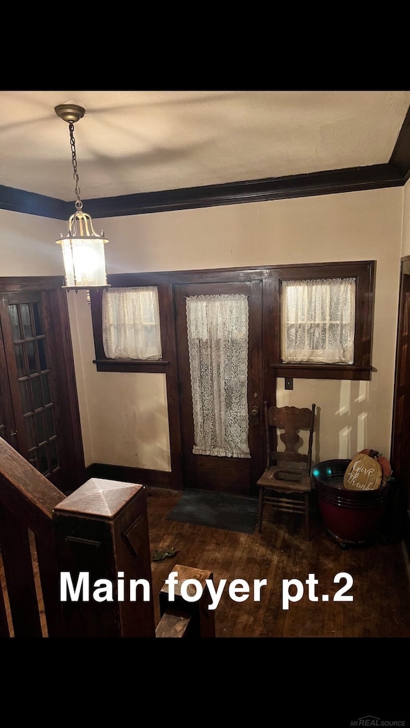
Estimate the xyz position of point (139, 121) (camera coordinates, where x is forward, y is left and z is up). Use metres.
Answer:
(1.91, 0.31, 1.15)

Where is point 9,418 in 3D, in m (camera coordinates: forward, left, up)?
(3.24, 1.56, -0.44)

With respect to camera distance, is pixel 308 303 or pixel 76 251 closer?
pixel 76 251

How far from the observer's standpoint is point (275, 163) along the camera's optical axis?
8.86 feet

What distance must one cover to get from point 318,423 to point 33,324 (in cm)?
259

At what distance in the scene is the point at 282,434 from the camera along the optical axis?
3.45m

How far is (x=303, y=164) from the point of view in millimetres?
2738

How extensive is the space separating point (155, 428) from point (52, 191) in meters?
2.29

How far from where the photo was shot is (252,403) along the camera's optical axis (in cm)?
359

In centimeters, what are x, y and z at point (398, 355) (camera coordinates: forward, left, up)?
(301, -144, 6)

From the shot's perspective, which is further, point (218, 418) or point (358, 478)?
point (218, 418)

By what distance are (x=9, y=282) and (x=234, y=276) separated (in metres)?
1.81

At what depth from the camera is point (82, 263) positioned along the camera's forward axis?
7.22 feet

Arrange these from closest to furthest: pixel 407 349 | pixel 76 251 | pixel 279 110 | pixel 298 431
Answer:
pixel 279 110
pixel 76 251
pixel 407 349
pixel 298 431

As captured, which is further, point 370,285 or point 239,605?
point 370,285

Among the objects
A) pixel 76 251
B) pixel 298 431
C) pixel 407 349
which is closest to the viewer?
pixel 76 251

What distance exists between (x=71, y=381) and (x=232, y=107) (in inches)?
114

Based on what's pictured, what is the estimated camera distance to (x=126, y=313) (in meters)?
3.83

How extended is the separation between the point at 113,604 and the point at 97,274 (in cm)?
186

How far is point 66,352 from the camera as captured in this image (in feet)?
12.6

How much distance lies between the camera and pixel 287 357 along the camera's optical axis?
134 inches

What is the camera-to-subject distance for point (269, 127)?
6.70ft

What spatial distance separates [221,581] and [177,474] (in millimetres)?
1337
